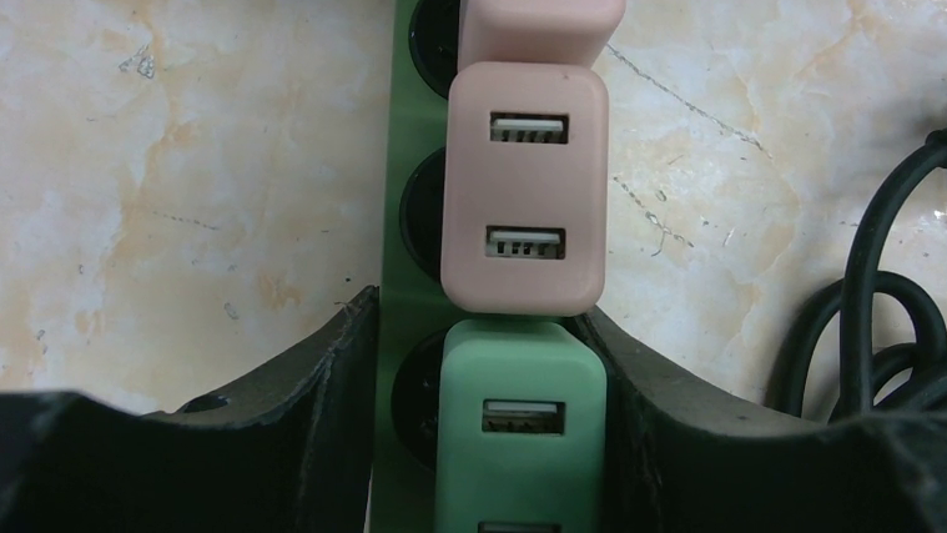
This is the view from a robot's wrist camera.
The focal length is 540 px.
The green adapter at (524,380) is at a depth of eight centimetres.
